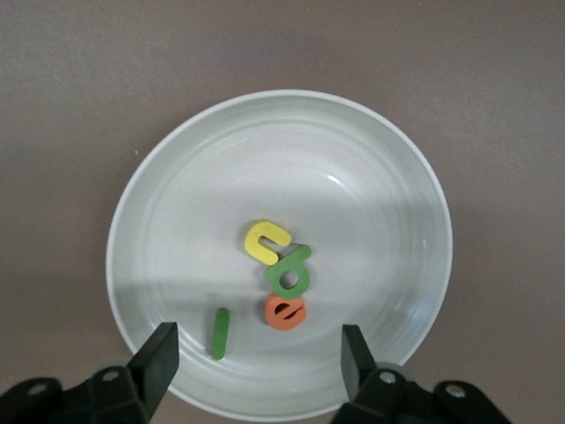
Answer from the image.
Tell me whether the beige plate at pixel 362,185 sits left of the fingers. No
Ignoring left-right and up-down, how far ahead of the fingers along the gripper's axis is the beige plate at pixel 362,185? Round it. About 2 inches
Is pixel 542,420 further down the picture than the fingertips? Yes
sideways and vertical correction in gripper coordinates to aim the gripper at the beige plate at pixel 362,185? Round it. 2 inches right / 3 inches up
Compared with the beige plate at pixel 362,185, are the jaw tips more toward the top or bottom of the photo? Bottom
